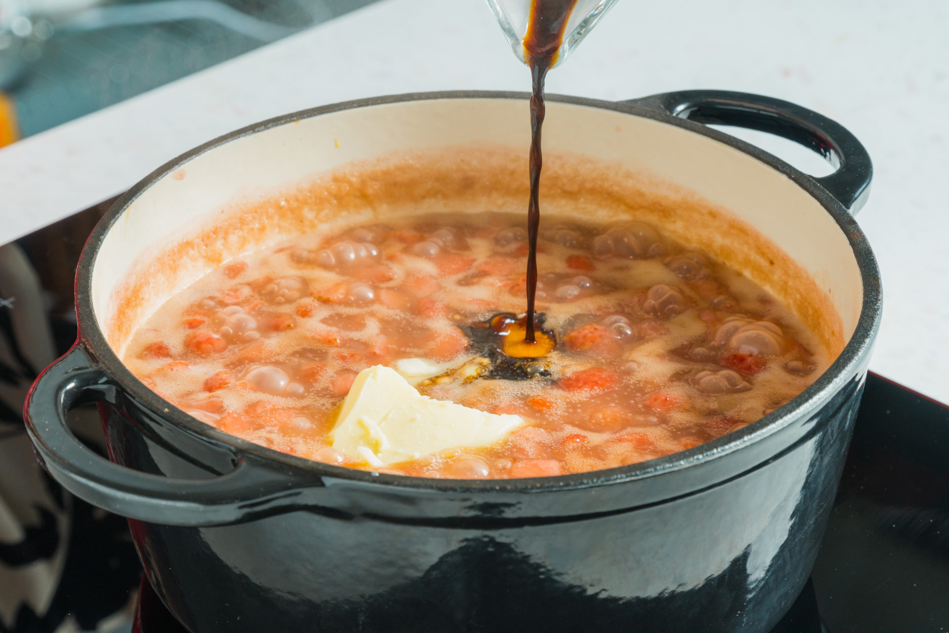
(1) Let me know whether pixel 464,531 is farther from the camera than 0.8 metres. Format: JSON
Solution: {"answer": false}
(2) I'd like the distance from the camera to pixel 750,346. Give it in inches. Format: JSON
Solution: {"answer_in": 20.9}
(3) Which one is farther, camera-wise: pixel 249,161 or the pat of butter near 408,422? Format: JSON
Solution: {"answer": "pixel 249,161"}
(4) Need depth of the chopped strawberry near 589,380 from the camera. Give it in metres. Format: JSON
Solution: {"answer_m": 0.515}
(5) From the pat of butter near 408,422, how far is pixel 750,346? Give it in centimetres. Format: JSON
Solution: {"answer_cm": 13.3}
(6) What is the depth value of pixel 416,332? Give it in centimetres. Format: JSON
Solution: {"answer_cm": 55.1}
